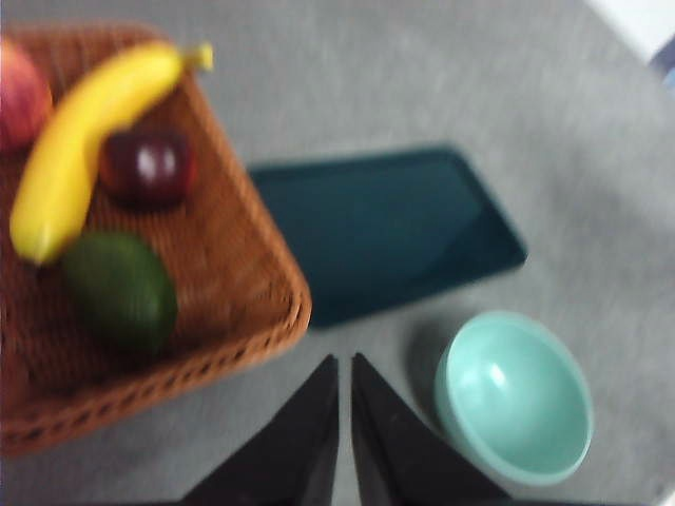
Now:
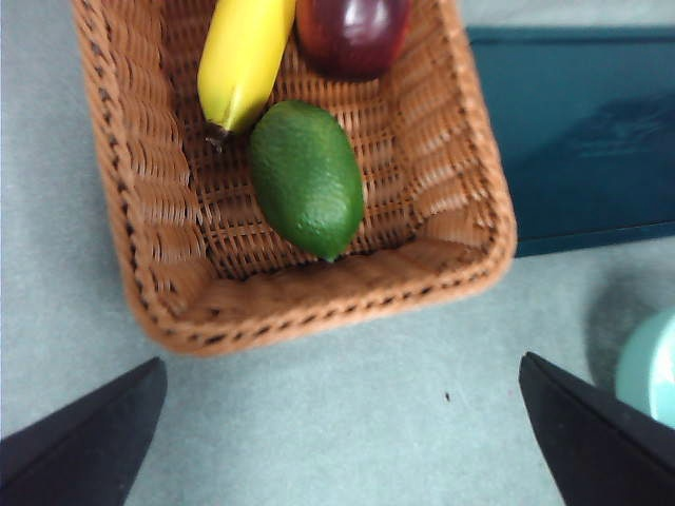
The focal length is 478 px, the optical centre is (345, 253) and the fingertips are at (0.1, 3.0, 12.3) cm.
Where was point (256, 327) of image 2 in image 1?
[75, 415]
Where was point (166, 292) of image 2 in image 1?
out of view
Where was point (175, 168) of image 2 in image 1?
out of view
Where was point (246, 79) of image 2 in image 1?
[54, 220]
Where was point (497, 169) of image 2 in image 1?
[284, 255]
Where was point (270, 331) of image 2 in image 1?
[89, 418]
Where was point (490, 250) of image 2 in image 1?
[291, 311]
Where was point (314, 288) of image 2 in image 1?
[137, 376]
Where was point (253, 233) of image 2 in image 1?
[75, 349]
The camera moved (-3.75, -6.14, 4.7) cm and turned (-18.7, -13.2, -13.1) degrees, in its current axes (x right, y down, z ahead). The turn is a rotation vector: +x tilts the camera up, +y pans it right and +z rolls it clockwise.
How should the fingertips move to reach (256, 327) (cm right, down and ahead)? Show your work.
In image 1: (75, 415)
Lens distortion: small
Without the rotation = (75, 415) rotated by (18.7, 13.2, 13.1) degrees = (203, 202)
Parallax in y = 202 − 327 = -125 px
Pixels from centre = 202 − 253 = -51 px
Depth = (focal length × move down − pixels from centre × move ahead) ÷ parallax = (478 × (-6.14) − (-51) × 4.7) ÷ (-125) = (-2934.92 − (-239.7)) ÷ (-125) = -2695.22 ÷ (-125) = 21.6 cm
Right of the camera = (x − centre x) × depth ÷ focal length = (256 − 345) × 21.6 ÷ 478 = -4.0 cm
Down from the camera = (y − centre y) × depth ÷ focal length = (327 − 253) × 21.6 ÷ 478 = 3.3 cm
From the fingertips = (right, down, depth) − fingertips = (-4.0, 3.3, 21.6) − (0.1, 3.0, 12.3) = (-4.1, 0.3, 9.3) cm
Between the fingers? no
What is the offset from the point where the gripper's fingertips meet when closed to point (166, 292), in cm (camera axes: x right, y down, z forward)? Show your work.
In image 1: out of view, so can't triangulate
Depth by eye ≈ 22.2 cm
Right of the camera = (x − centre x) × depth ÷ focal length = (166 − 345) × 22.2 ÷ 478 = -8.3 cm
Down from the camera = (y − centre y) × depth ÷ focal length = (292 − 253) × 22.2 ÷ 478 = 1.8 cm
From the fingertips = (right, down, depth) − fingertips = (-8.3, 1.8, 22.2) − (0.1, 3.0, 12.3) = (-8.4, -1.2, 9.9) cm
Between the fingers? no
